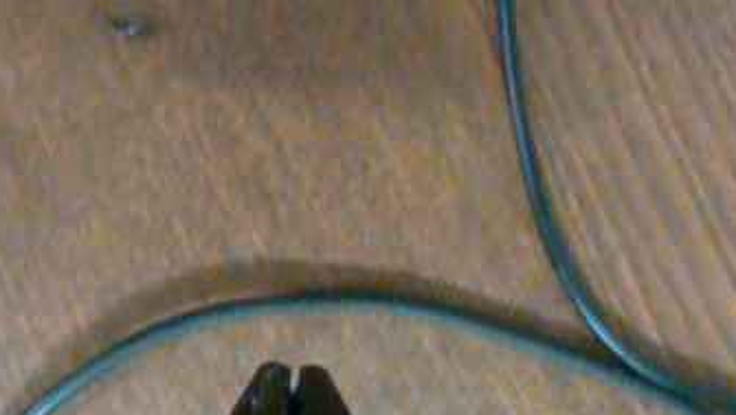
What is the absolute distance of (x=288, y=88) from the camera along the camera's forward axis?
147 millimetres

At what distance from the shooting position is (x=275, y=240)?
0.484 feet

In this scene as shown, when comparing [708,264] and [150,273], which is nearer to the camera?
[150,273]

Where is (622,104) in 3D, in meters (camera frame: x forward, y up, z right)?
(0.159, 0.023, 0.055)

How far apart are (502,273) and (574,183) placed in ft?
0.082

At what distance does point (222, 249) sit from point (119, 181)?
2.5cm

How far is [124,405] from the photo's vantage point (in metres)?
0.143

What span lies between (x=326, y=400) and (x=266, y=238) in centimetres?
6.8

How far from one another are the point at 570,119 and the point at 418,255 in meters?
0.044

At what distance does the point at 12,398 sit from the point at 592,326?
12.0 centimetres

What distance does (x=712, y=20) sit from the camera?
0.162 m

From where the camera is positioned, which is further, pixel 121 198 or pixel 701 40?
pixel 701 40

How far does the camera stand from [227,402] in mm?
147

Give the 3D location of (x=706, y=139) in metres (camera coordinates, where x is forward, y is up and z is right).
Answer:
(0.163, 0.015, 0.074)

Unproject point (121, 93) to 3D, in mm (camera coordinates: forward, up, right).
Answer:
(141, 23, -51)

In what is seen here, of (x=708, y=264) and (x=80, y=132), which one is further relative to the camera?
(x=708, y=264)

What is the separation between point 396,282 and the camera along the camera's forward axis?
0.152 meters

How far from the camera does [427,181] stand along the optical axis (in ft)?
0.501

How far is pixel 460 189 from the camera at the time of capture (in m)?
0.154

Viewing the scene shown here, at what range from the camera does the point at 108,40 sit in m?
0.141

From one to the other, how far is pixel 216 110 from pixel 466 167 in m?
0.054
